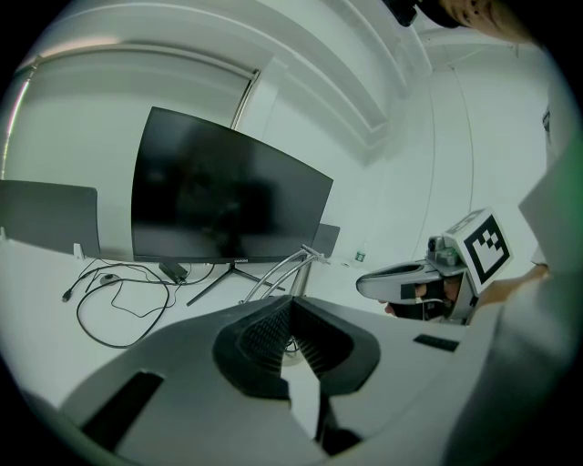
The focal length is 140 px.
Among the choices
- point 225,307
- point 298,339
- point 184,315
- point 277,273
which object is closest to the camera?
point 298,339

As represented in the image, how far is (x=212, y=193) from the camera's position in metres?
0.296

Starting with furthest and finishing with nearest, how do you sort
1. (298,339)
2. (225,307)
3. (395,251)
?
1. (395,251)
2. (225,307)
3. (298,339)

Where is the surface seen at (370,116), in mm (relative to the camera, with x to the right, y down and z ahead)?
(644, -953, 840)

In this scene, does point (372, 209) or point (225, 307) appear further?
point (372, 209)

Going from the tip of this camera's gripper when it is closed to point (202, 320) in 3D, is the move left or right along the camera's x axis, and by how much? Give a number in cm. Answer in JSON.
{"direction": "left", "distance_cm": 5.6}

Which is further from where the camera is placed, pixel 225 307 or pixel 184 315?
pixel 225 307

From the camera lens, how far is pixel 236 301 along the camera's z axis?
1.192 feet

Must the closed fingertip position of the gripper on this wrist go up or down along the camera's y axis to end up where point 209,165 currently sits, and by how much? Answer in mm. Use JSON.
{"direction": "up", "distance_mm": 205}

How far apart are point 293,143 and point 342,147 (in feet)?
1.288

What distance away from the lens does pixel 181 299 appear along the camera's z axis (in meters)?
0.292

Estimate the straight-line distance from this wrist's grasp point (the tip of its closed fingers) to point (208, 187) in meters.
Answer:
0.311

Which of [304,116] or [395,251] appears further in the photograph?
[395,251]

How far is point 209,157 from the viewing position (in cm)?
26.1

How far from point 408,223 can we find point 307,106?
0.971 metres

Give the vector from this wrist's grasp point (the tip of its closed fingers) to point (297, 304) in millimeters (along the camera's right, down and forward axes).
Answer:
(-4, 0, -16)

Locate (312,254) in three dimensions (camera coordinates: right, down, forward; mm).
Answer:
(35, 38, 227)

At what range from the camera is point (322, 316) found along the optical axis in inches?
2.91

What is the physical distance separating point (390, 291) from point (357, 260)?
32.57 inches

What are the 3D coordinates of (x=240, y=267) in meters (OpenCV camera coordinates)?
(-0.213, 0.147, 0.537)

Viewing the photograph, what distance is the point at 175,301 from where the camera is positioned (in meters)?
0.277

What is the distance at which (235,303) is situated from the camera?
35.6cm

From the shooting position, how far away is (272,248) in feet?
1.534

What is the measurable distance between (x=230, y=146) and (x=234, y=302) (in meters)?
0.418

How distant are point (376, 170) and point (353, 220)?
44.6 centimetres

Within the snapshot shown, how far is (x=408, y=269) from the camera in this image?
0.506 ft

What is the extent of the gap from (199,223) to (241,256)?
16.0 cm
